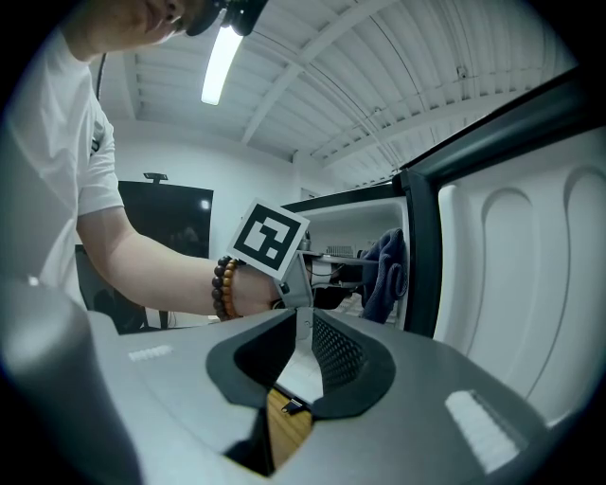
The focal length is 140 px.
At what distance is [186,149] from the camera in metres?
1.356

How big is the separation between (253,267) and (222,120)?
248.9 centimetres

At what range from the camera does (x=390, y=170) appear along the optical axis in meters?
2.802

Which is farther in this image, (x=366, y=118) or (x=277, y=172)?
(x=277, y=172)

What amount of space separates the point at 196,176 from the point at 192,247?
3.191 ft

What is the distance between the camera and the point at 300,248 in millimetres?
142

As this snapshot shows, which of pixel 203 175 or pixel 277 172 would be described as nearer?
pixel 203 175

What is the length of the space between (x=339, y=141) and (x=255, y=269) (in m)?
2.684

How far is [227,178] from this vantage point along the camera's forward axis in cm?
173.4

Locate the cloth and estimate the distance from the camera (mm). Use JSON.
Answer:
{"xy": [384, 265], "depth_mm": 153}

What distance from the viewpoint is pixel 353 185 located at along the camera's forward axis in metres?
3.711

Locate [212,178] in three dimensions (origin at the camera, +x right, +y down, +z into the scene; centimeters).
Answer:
(-123.4, -80.5, 160.5)

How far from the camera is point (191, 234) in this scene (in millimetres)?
1174

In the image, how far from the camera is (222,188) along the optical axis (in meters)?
1.691

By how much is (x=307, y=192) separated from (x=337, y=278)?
95.90 inches

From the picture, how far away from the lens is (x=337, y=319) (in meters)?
0.085

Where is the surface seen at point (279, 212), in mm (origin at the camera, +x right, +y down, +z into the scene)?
(-26, -27, 138)
